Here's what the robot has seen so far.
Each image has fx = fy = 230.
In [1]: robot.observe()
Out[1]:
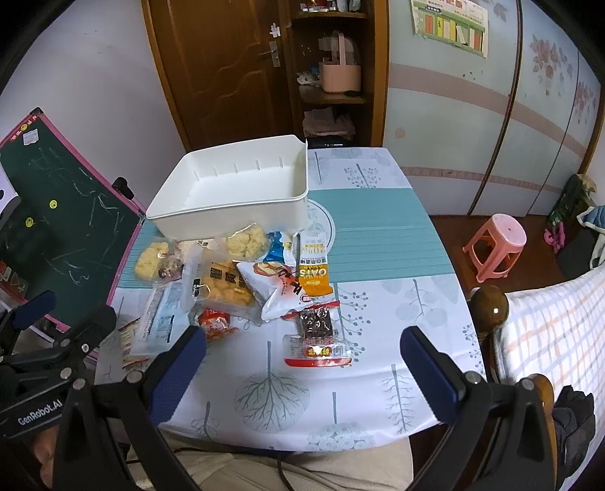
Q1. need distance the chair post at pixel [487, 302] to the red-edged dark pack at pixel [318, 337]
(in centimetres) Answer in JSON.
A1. {"answer_cm": 40.6}

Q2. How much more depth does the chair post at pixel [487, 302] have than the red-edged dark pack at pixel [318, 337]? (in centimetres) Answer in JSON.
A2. {"answer_cm": 10.7}

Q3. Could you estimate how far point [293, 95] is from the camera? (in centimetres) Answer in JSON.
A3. {"answer_cm": 121.7}

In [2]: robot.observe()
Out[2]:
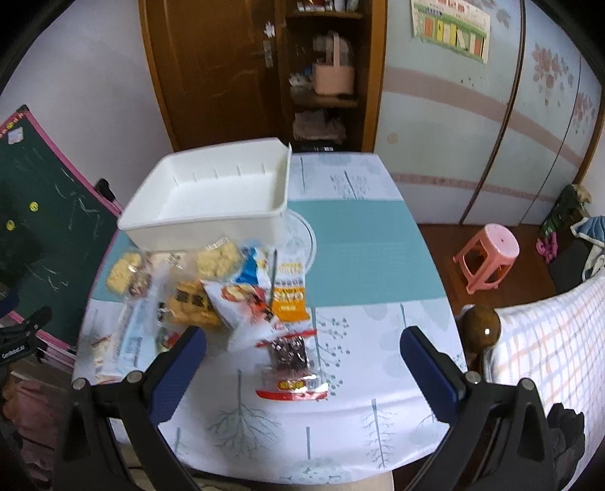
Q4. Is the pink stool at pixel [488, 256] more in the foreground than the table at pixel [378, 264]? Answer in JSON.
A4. {"answer": false}

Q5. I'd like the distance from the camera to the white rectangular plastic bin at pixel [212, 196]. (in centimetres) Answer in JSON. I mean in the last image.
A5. {"answer_cm": 46.9}

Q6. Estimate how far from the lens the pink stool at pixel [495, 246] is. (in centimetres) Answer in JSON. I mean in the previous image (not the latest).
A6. {"answer_cm": 83.9}

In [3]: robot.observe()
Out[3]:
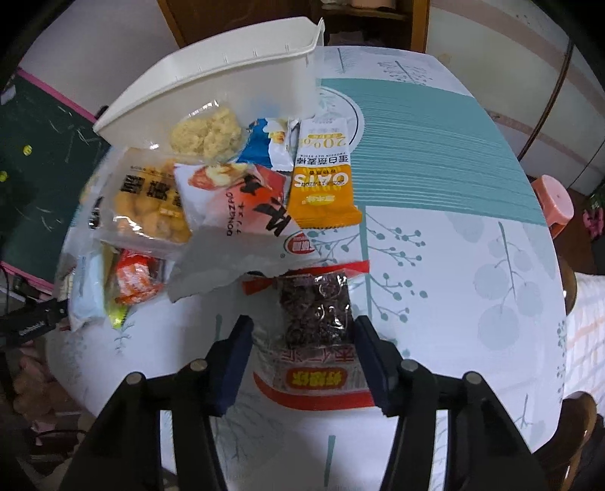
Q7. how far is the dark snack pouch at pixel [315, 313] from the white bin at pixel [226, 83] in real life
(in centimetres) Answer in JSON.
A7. {"answer_cm": 20.5}

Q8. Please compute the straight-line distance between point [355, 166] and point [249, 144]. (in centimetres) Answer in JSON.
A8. {"answer_cm": 9.1}

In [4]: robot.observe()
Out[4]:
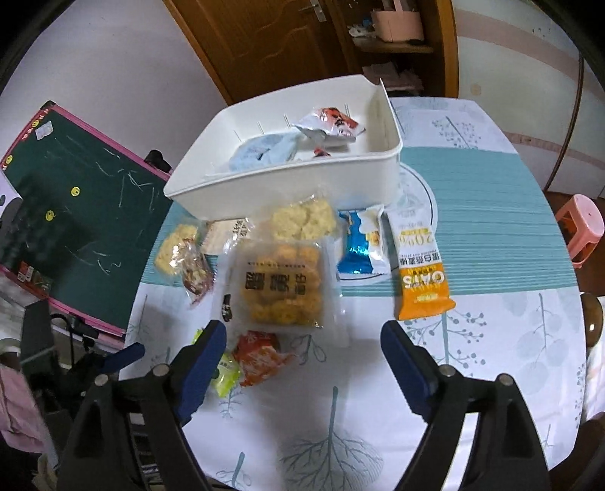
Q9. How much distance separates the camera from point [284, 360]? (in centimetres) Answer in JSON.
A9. {"answer_cm": 19.6}

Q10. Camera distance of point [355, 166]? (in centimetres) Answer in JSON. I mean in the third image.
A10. {"answer_cm": 17.8}

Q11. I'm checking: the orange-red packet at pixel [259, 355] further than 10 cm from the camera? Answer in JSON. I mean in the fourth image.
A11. {"answer": true}

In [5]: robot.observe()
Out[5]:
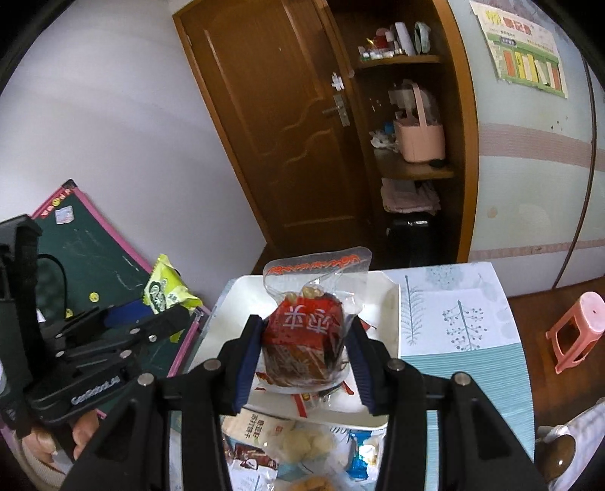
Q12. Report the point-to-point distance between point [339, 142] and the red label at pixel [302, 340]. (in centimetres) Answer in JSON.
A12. {"answer_cm": 134.3}

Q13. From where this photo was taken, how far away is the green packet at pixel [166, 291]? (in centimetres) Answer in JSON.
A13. {"answer_cm": 16.0}

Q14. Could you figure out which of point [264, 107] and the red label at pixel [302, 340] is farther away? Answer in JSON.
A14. {"answer": "point [264, 107]"}

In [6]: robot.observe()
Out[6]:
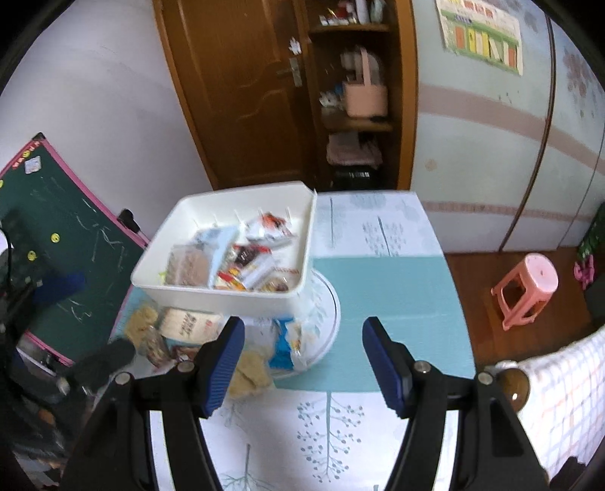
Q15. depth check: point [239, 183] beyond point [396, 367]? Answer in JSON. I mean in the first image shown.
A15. {"answer": true}

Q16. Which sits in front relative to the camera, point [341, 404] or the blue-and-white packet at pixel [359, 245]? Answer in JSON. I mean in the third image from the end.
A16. {"answer": "point [341, 404]"}

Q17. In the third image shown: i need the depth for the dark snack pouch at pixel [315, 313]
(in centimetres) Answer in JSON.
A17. {"answer_cm": 12.0}

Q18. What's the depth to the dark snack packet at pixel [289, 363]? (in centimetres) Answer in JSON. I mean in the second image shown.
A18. {"answer_cm": 25.1}

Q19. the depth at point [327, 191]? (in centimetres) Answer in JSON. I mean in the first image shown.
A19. {"answer_cm": 47.3}

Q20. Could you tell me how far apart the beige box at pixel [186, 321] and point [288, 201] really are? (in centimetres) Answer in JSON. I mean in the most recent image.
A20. {"answer_cm": 29.3}

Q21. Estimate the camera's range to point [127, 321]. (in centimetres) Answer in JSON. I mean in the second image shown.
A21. {"answer_cm": 26.0}

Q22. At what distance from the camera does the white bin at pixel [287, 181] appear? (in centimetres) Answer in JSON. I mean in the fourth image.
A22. {"answer_cm": 22.7}

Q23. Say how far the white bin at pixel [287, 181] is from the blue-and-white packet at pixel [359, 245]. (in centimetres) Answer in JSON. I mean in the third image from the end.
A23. {"answer_cm": 9.7}

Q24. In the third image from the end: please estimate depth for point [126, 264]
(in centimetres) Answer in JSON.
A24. {"answer_cm": 49.5}

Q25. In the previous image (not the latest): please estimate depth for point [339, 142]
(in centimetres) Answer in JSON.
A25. {"answer_cm": 120.9}

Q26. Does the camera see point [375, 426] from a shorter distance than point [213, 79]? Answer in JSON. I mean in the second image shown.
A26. {"answer": true}

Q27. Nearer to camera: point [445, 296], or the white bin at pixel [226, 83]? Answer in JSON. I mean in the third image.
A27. {"answer": "point [445, 296]"}

